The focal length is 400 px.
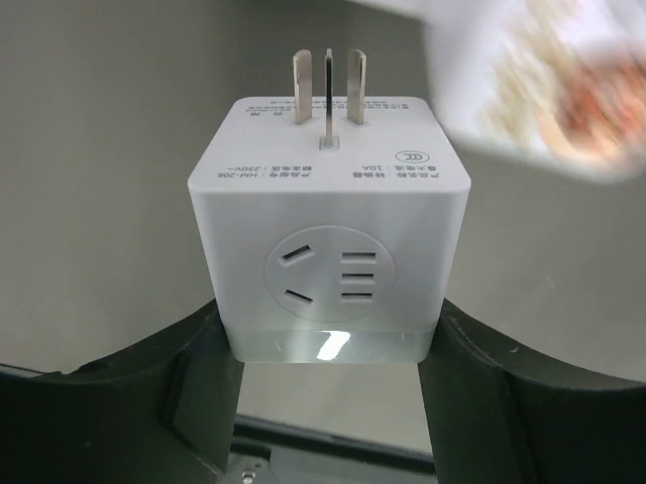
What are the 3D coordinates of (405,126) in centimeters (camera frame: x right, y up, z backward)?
(2.1, 3.1, -10.5)

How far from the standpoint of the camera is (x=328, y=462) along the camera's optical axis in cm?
38.9

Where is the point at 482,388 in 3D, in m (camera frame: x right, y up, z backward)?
(0.031, -0.029, -0.077)

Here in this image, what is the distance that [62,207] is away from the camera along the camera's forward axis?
0.222 m

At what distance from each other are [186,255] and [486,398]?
203mm

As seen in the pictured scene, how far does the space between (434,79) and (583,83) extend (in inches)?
2.56

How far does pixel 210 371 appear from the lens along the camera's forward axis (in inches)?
3.92

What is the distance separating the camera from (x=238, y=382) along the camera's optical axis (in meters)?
0.127

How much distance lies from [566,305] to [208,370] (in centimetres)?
23.8

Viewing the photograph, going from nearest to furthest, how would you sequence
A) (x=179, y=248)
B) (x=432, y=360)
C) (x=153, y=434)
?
(x=153, y=434) < (x=432, y=360) < (x=179, y=248)

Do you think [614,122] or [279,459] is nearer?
[614,122]

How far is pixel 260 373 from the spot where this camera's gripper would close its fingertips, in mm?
188

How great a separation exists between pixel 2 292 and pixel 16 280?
1.9cm

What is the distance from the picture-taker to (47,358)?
1.023ft

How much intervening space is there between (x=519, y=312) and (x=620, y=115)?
130 mm

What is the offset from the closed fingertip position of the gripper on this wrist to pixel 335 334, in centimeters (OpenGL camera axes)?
(0.1, -0.6, 4.2)

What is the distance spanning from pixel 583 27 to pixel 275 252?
0.160 m

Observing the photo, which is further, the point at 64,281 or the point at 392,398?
the point at 392,398

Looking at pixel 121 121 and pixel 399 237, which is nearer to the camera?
pixel 399 237

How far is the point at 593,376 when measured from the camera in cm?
6.7

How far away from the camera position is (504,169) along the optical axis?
197 millimetres

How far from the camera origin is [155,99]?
18.3 cm

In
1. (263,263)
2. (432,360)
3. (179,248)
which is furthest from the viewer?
(179,248)

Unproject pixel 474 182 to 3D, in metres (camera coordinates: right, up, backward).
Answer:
(0.075, 0.031, -0.201)

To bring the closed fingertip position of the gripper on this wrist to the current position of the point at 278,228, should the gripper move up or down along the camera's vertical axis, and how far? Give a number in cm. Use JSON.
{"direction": "up", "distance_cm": 2.2}

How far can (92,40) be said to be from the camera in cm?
16.9

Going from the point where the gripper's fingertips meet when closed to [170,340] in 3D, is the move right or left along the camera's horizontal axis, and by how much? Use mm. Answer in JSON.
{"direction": "left", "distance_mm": 38}
